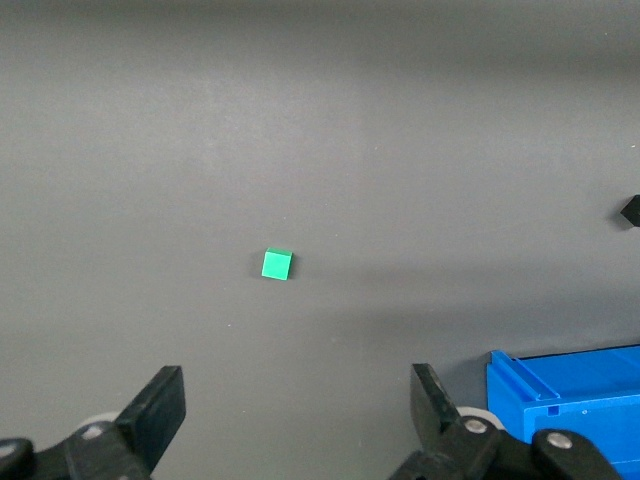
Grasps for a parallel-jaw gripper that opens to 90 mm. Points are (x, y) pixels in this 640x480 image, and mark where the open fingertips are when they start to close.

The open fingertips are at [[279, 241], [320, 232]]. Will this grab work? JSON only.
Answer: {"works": false, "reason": "misses"}

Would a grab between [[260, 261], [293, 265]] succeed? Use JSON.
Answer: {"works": true}

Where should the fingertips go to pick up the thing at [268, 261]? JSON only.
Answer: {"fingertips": [[258, 259], [296, 266]]}

